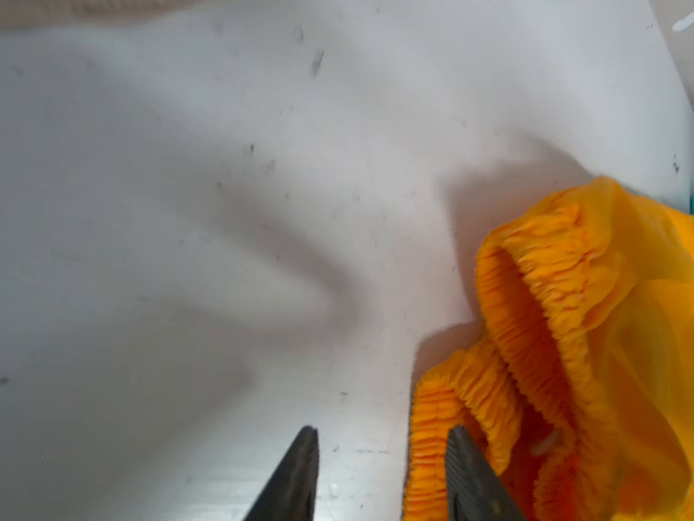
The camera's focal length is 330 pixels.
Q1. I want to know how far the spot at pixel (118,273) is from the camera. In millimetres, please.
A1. 98

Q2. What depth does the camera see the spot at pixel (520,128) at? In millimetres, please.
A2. 203

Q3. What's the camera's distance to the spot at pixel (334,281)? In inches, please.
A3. 5.2

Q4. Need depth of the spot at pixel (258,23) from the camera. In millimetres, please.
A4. 118

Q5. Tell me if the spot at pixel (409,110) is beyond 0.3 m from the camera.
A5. No

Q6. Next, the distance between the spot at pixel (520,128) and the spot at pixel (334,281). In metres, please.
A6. 0.162

